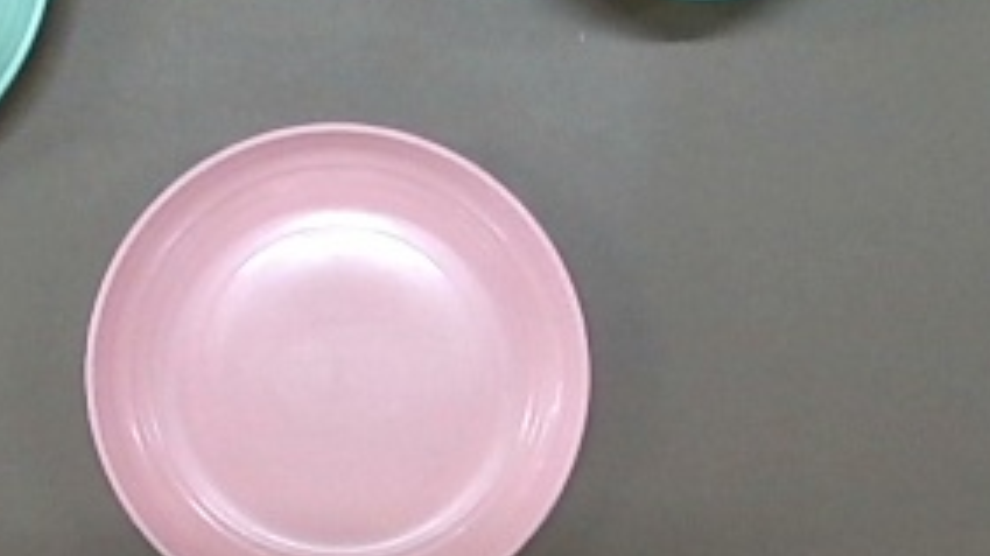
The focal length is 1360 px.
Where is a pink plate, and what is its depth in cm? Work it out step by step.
Location: (341, 372)
Endpoints: (89, 375), (585, 375)
Apparent size = 585 - 89 = 496 px
Actual size ~ 19.7 cm
Distance from the camera = focal length * actual size / apparent size = 1360 * 19.7 / 496 = 54.0 cm
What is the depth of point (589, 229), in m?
0.552
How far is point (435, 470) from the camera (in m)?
0.558
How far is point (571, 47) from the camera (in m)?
0.542
